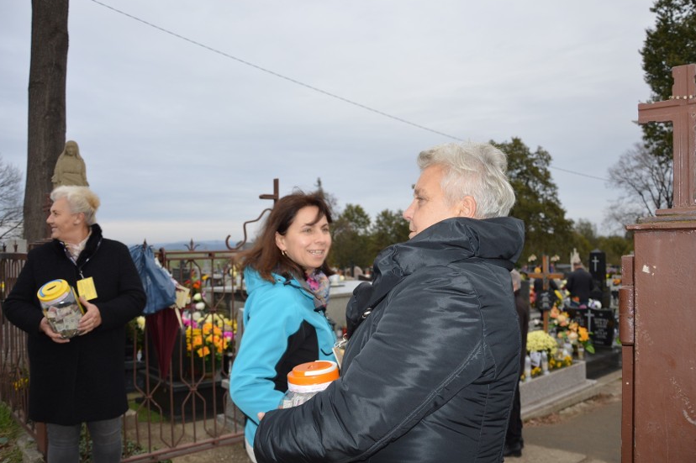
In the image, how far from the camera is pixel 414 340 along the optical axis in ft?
3.96

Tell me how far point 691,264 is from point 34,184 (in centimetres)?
618

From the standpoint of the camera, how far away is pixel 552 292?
9443mm

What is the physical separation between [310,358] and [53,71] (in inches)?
213

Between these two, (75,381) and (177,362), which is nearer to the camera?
(75,381)

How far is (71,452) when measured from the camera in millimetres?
2926

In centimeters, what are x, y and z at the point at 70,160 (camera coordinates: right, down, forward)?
(-231, -59, 439)

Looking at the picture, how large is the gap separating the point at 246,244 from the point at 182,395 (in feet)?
6.74

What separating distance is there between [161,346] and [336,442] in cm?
328

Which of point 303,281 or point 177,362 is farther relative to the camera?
point 177,362

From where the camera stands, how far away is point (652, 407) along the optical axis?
70.0 inches

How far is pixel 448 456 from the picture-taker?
1282mm

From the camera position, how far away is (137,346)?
6.69 m

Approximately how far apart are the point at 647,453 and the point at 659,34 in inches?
931

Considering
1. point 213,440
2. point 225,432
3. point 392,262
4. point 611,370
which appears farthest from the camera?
point 611,370

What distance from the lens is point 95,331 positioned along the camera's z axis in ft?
9.70

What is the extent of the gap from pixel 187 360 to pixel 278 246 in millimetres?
3784

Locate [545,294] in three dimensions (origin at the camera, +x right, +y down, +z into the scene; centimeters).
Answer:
(309, 99, 826)

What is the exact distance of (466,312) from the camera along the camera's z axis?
4.04ft

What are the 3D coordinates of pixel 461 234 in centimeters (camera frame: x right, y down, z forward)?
(29, 1, 136)

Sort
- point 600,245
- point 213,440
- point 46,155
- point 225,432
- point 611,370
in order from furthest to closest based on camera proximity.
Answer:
point 600,245 → point 611,370 → point 46,155 → point 225,432 → point 213,440

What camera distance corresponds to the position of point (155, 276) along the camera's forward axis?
3.77m

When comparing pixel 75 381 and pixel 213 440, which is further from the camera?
pixel 213 440
